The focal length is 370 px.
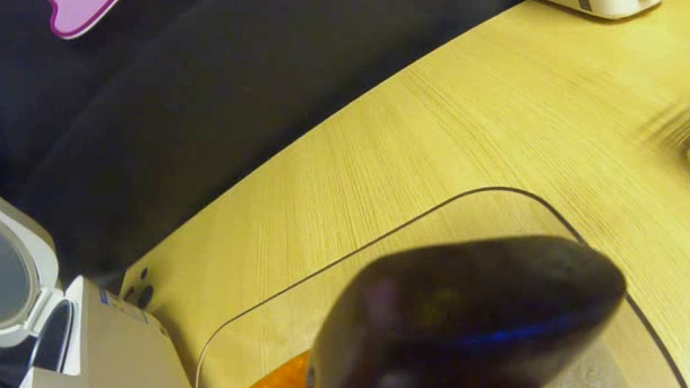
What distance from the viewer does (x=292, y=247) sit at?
39.7 cm

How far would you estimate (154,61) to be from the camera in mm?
340

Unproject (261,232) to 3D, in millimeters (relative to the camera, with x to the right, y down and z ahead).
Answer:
(-105, 55, 448)

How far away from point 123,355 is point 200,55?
0.355 metres

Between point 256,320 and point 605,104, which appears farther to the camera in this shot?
point 256,320

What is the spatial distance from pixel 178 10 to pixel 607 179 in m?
0.434

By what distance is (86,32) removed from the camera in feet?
0.892

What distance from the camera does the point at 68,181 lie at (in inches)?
15.34

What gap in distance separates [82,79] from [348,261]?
1.204 feet

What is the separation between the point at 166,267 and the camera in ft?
1.767

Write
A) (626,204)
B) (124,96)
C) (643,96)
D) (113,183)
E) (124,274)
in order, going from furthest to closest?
(124,274), (113,183), (124,96), (643,96), (626,204)

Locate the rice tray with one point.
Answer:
(664, 378)

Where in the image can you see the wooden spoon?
[460,333]

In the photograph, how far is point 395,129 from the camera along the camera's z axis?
0.422 metres

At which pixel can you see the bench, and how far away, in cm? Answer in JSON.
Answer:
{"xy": [523, 118], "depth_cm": 31.7}

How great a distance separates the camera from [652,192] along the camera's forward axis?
193 millimetres

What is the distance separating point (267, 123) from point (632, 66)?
45.0 cm

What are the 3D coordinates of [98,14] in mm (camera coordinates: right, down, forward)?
(-249, -208, 264)

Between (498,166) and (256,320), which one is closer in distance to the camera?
(498,166)

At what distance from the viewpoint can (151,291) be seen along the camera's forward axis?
52.6cm
